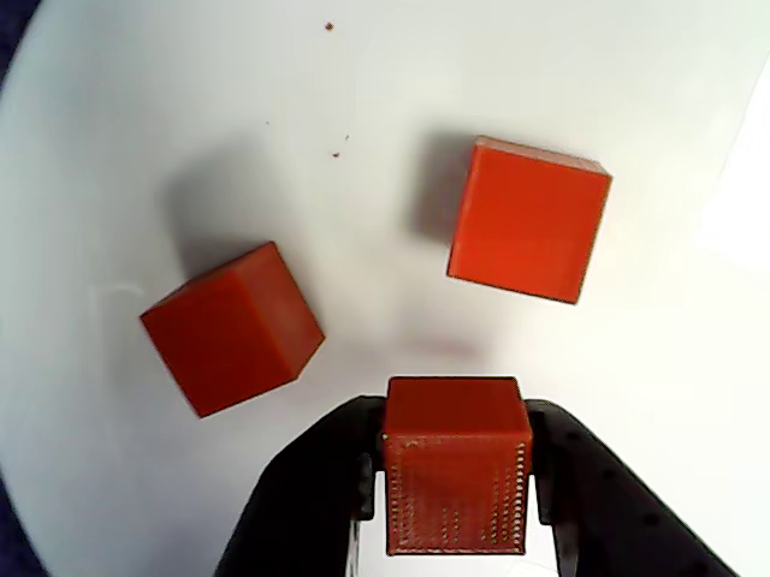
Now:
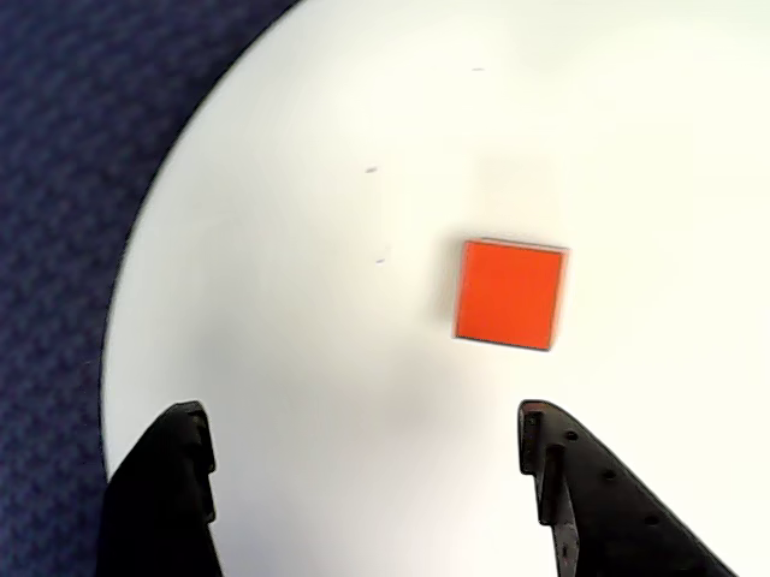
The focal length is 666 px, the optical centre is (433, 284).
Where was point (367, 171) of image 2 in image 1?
[327, 22]
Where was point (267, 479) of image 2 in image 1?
[165, 439]
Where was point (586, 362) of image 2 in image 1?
[614, 315]
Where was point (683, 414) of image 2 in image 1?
[726, 393]
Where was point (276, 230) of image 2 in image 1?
[190, 98]
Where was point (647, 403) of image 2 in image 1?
[685, 376]
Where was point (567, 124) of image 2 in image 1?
out of view
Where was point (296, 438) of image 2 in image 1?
hidden
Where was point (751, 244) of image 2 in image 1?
out of view
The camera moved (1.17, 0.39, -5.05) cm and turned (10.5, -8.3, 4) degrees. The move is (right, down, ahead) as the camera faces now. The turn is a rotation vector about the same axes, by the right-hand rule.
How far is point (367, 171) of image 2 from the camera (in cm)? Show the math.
Match in image 1: (327, 22)
Lens distortion: too large to triangulate
Estimated depth ≈ 16.5 cm
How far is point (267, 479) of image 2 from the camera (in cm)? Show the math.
Match in image 1: (165, 439)
Lens distortion: too large to triangulate
Estimated depth ≈ 17.4 cm
